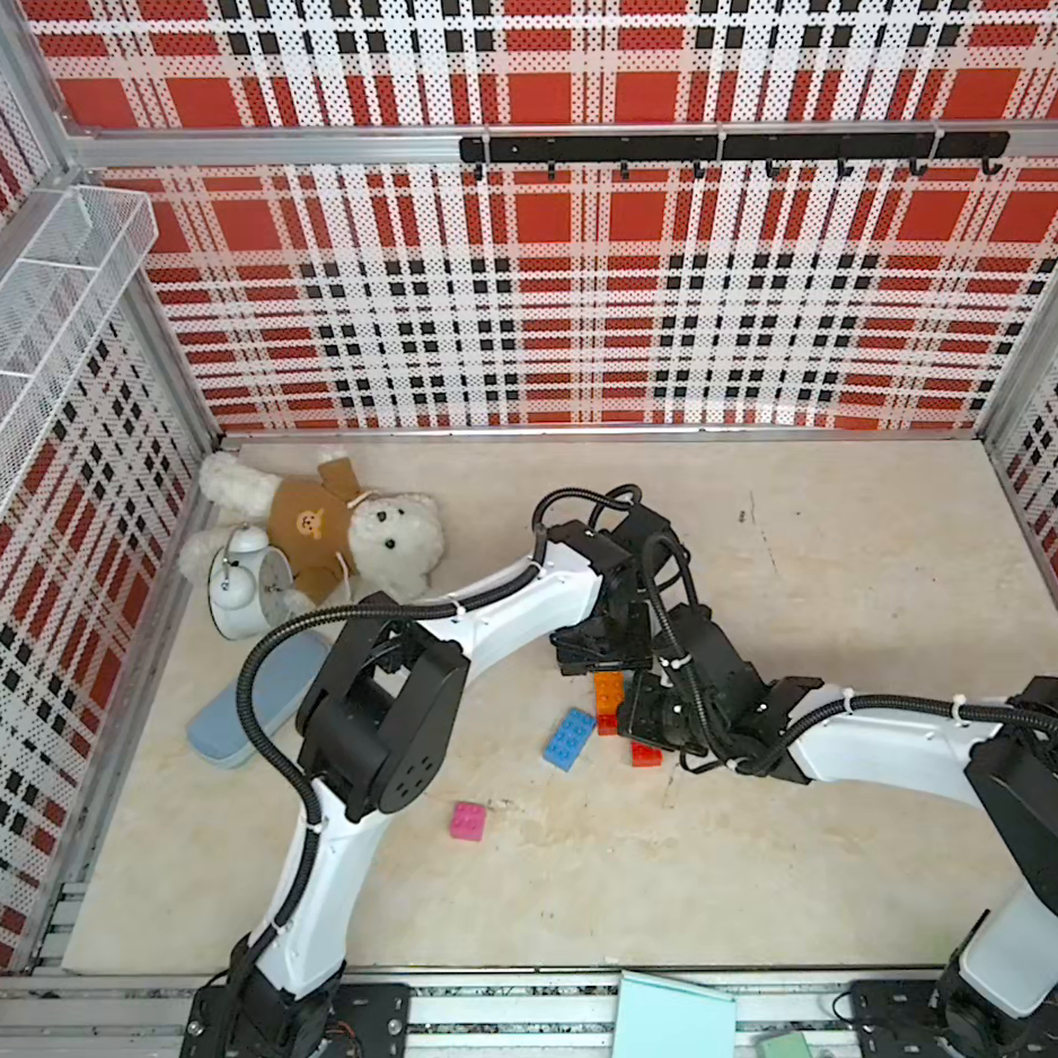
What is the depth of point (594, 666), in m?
0.860
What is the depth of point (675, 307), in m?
1.128
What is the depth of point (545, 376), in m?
1.234
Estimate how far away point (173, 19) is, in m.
0.829
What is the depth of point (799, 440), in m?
1.293
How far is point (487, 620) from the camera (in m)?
0.594
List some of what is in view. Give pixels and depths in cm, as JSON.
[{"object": "pink small lego brick", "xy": [467, 818], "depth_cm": 86.2}, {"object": "white alarm clock", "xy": [249, 590], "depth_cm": 92.8}, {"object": "white teddy bear brown shirt", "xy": [340, 540], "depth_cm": 102.9}]
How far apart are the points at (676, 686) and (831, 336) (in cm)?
65.4
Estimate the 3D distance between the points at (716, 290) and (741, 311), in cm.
5.2
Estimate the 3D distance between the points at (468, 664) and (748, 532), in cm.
66.3
